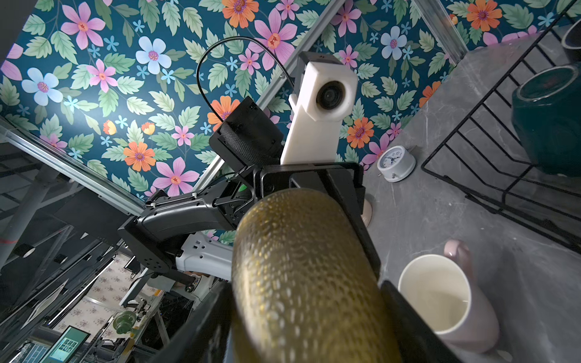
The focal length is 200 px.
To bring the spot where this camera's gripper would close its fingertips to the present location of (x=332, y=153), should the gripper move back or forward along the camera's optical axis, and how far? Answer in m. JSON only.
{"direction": "forward", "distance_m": 0.096}

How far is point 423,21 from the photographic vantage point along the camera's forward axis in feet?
2.117

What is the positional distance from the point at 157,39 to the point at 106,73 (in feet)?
0.557

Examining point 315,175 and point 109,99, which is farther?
point 109,99

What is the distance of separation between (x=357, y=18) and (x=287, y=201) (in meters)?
0.713

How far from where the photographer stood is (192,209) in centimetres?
29.8

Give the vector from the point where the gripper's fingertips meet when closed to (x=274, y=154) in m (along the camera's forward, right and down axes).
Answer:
(0.142, -0.033, -0.072)

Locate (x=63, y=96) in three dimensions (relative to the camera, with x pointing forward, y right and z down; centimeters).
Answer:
(56.6, -67.0, -20.3)

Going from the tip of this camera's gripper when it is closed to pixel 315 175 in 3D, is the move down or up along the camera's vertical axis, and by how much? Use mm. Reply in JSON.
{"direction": "up", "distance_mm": 50}

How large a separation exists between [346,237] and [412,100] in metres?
0.774

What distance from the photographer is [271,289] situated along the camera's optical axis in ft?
0.216

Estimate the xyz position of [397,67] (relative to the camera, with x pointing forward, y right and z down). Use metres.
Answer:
(0.675, 0.310, -0.335)

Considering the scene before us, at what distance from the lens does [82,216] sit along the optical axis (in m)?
0.702

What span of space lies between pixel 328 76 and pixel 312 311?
125 millimetres

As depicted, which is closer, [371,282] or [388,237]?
[371,282]

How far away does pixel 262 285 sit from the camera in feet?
0.222

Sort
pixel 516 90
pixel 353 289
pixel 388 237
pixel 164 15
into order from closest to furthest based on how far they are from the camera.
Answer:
pixel 353 289, pixel 516 90, pixel 388 237, pixel 164 15

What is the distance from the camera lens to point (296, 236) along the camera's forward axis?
79mm

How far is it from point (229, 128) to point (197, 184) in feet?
1.720

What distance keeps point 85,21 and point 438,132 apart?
958 mm

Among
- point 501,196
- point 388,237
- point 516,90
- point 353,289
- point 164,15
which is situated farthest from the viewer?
point 164,15

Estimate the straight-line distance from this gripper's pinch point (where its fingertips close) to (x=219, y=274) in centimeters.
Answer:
37.0

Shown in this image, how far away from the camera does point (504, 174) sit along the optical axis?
324 millimetres

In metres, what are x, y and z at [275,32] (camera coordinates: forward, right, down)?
(0.596, -0.083, -0.390)

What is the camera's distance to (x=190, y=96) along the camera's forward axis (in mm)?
610

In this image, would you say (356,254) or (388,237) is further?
(388,237)

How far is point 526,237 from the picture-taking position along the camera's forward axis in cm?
27.5
